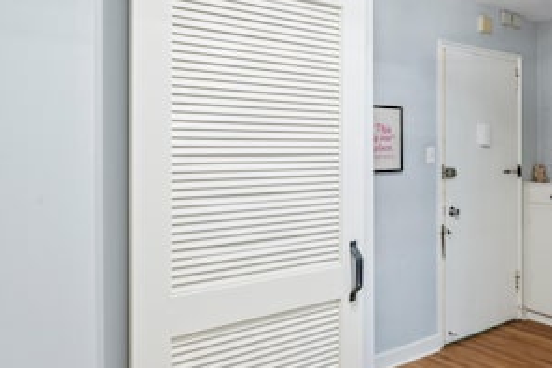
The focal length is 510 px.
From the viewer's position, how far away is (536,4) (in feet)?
11.9

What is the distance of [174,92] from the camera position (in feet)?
5.19

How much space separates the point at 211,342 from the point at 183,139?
0.62m

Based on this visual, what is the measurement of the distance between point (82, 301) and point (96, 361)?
172mm

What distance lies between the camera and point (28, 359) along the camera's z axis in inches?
57.9

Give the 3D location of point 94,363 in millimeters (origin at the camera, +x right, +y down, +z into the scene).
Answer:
(-474, 492, 1541)

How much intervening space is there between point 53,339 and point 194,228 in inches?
17.7

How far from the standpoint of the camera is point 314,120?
1817 millimetres

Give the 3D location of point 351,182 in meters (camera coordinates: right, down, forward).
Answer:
(0.29, -0.01, 1.89)

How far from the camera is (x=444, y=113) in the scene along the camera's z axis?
11.6 ft

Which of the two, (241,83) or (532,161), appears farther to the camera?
(532,161)

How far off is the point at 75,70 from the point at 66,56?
0.12 ft

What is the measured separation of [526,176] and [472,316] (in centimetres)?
131

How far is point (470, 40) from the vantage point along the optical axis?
12.0ft

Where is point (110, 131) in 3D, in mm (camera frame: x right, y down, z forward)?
(-436, -144, 1564)

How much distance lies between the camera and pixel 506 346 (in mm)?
3490

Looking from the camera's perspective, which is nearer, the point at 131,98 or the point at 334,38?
the point at 131,98

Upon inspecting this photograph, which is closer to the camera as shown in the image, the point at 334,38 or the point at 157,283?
the point at 157,283

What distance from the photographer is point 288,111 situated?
5.79ft

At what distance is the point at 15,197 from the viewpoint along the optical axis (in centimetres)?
146

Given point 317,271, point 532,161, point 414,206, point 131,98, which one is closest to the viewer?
point 131,98

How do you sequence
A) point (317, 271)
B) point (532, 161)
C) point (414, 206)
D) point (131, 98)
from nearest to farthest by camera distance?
1. point (131, 98)
2. point (317, 271)
3. point (414, 206)
4. point (532, 161)

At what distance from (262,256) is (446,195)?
88.6 inches
